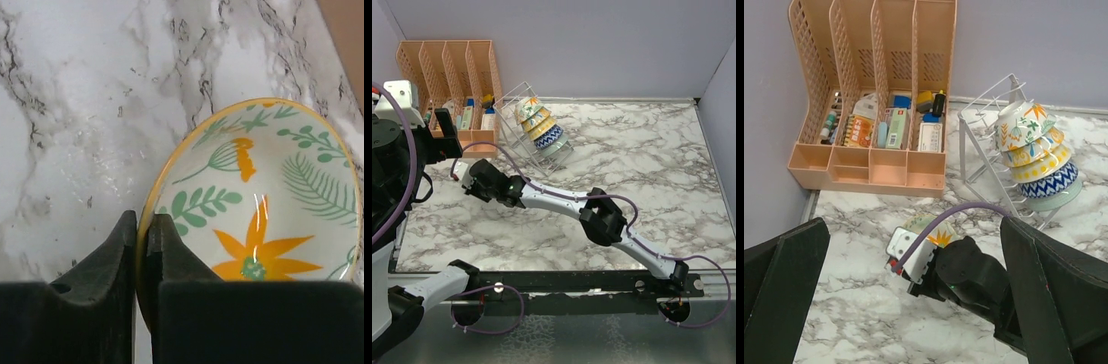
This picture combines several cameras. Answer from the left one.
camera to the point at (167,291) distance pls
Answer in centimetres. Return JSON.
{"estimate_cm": 3.5}

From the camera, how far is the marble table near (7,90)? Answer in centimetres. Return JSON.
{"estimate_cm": 18.6}

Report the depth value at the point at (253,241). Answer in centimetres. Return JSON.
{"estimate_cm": 19.2}

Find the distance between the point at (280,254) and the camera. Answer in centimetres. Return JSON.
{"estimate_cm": 19.3}

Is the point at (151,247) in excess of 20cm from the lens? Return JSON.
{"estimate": false}

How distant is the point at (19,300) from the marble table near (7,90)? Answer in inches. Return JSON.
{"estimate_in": 7.2}

